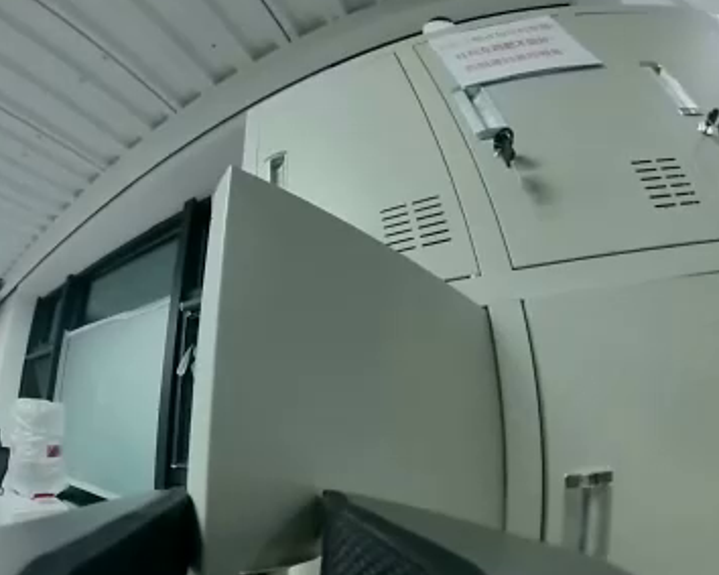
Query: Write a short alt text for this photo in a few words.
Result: Gripper at an open locker door
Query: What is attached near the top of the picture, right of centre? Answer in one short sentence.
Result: It is a white paper sign with lines of reddish printed text.
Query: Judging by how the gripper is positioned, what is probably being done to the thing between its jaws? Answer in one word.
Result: Opening
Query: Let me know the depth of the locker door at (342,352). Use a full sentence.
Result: The locker door at (342,352) lies at roughly 11.8 centimeters from the camera.
